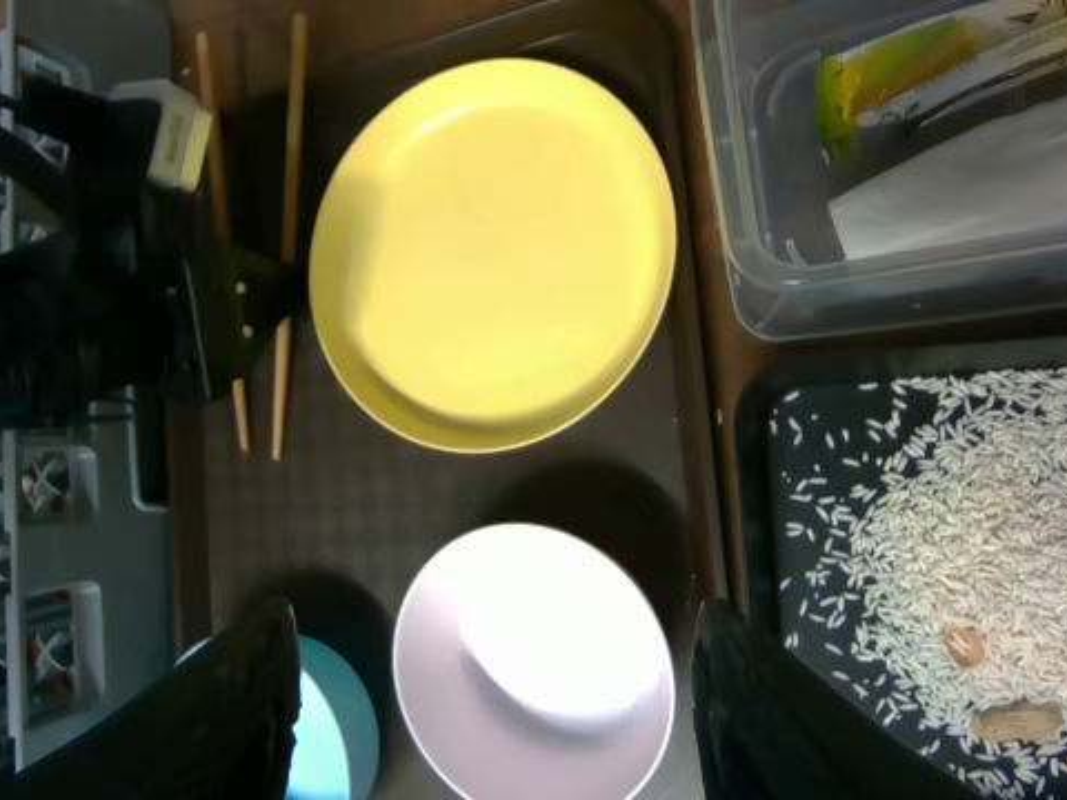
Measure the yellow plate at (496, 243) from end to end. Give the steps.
Actual span: about 18.6 cm
Edges: (493, 61), (493, 450)
Span in the image = 450 - 61 = 389 px
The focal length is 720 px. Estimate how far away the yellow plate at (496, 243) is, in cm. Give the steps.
Distance = focal length * actual span / span in the image = 720 * 18.6 / 389 = 34.4 cm
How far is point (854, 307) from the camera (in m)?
0.284
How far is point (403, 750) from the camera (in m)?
0.358
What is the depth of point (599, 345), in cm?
32.8
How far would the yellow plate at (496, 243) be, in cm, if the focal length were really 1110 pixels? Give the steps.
Distance = focal length * actual span / span in the image = 1110 * 18.6 / 389 = 53.1 cm
